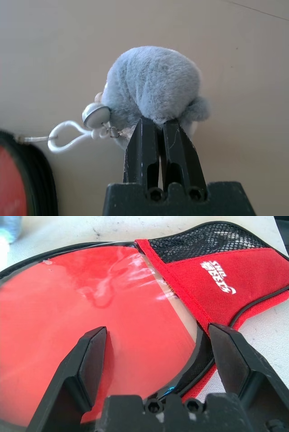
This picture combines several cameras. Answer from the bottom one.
1. At what distance from the camera does the ping-pong paddle near <90, 320> appear? A rough figure will do.
Roughly 134 mm.
2. Give me the range from the camera to the point at <184, 374>. A rough figure will do.
Roughly 118 mm.
3. ok so the point at <260, 334> and the point at <228, 420>, which one is further away from the camera in this shot
The point at <260, 334>.
4. What's the front-to-back distance from the point at <112, 319> to the point at <130, 264>, relative to the camera? A rough figure will do.
Roughly 28 mm.
5. Distance of the point at <100, 330> from the lens? A rough figure will do.
Roughly 116 mm.
6. Camera-to-point at <80, 367> range? A rough figure will do.
Roughly 79 mm.
7. What's the 3D distance the point at <228, 420> to the ping-pong paddle near <90, 320>? A rough figure will do.
Roughly 109 mm.
